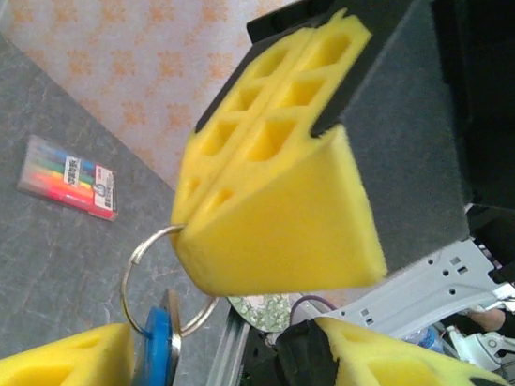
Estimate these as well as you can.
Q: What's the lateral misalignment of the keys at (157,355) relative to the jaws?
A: Maybe 1.5 cm left.
